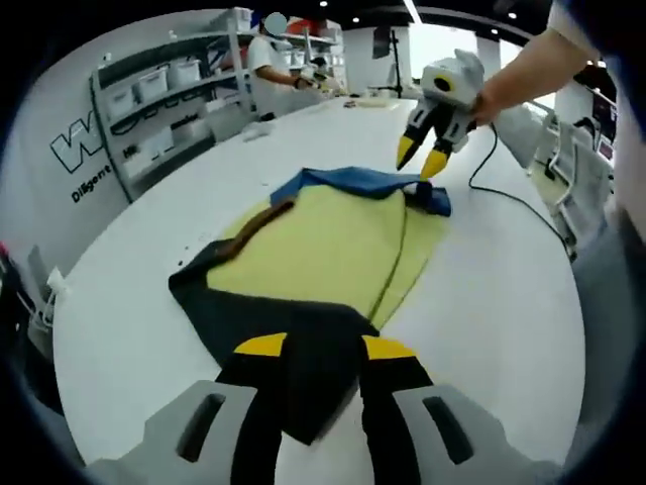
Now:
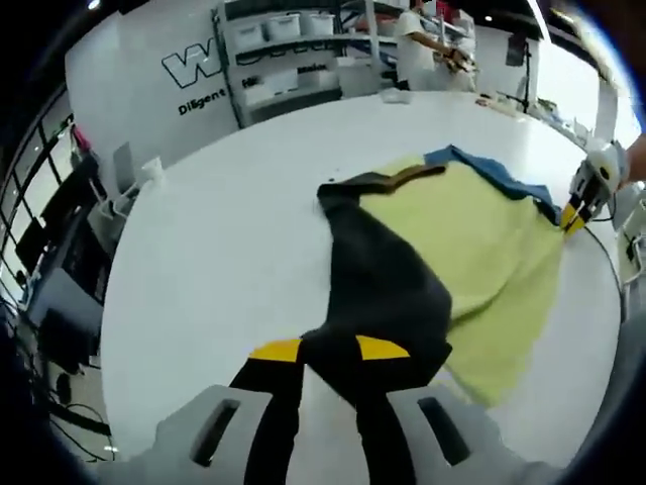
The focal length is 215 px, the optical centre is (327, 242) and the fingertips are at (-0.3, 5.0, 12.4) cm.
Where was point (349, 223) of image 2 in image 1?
[201, 308]
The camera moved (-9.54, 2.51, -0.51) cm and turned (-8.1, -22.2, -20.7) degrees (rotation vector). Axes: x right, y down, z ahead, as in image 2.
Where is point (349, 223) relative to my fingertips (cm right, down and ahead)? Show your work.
Match in image 1: (201, 308)
Lens distortion: too large to triangulate
Depth by eye ≈ 25.4 cm
Right of the camera = (x - centre x) × depth / focal length = (349 - 327) × 25.4 / 215 = 2.6 cm
Down from the camera = (y - centre y) × depth / focal length = (223 - 242) × 25.4 / 215 = -2.2 cm
From the fingertips = (right, down, depth) - fingertips = (2.6, -2.2, 25.4) - (-0.3, 5.0, 12.4) = (2.9, -7.2, 13.0) cm
If I closed now, would that point be between the fingertips? no
